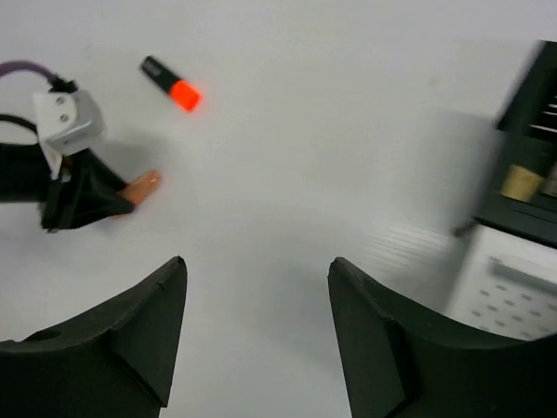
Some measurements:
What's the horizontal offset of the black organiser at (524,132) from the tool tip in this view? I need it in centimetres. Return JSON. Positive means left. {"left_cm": -14.6}
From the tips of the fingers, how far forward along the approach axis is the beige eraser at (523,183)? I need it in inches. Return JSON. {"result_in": 4.4}
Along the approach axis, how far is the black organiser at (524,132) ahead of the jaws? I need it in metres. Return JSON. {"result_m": 0.080}
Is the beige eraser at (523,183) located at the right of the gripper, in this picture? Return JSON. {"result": true}
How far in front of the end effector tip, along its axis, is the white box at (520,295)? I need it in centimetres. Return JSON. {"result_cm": 4.9}
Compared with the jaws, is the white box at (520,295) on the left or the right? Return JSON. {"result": "right"}
